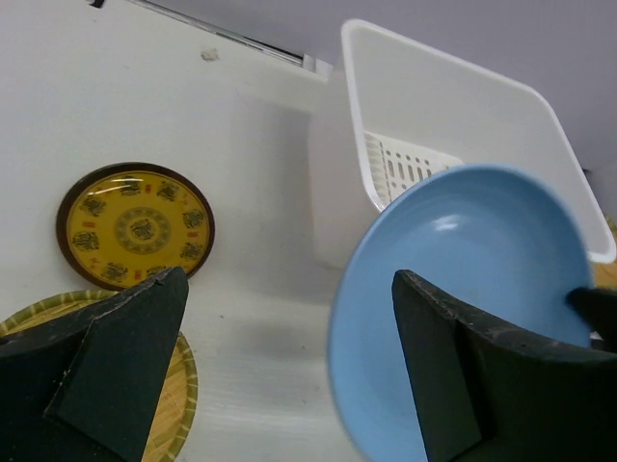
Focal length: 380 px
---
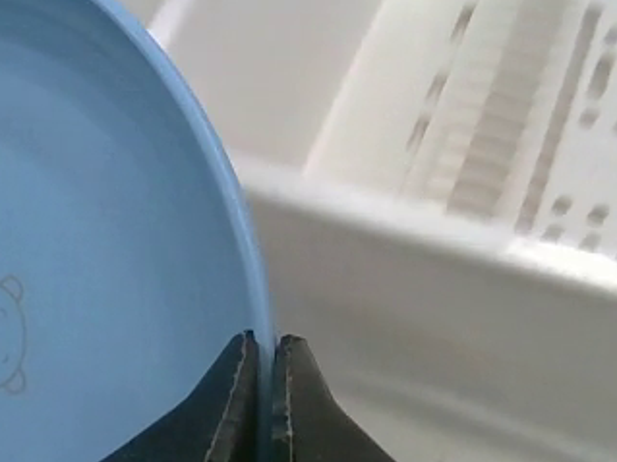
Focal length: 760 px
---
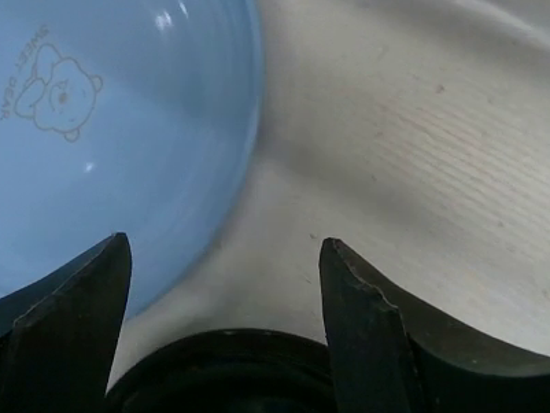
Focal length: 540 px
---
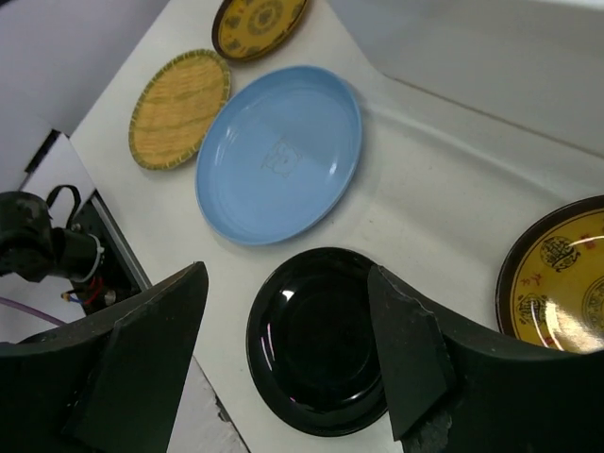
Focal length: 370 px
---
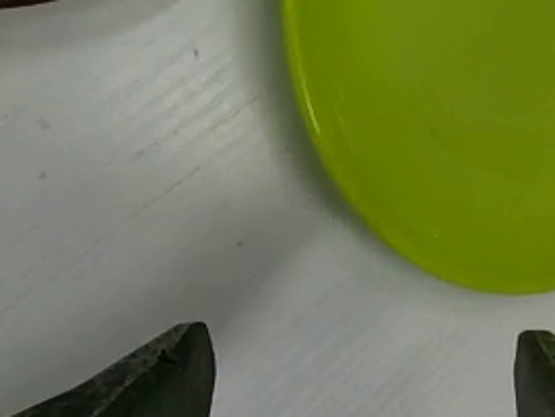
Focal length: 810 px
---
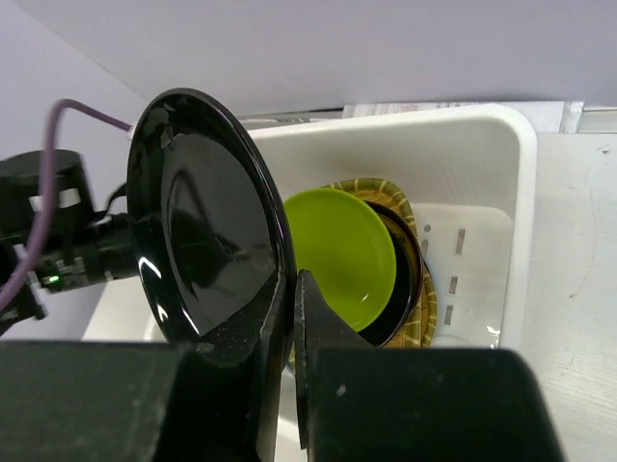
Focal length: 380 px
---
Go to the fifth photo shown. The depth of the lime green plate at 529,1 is 205 millimetres.
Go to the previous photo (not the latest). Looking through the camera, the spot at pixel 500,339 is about 229 millimetres away.
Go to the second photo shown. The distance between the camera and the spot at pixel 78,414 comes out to 183 millimetres.
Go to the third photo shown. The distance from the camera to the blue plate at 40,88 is 224 millimetres.
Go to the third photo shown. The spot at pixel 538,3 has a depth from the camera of 180 millimetres.
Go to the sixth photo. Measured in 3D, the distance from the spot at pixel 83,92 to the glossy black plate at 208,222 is 703 millimetres.
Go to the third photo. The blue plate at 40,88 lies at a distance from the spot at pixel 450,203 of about 173 millimetres.
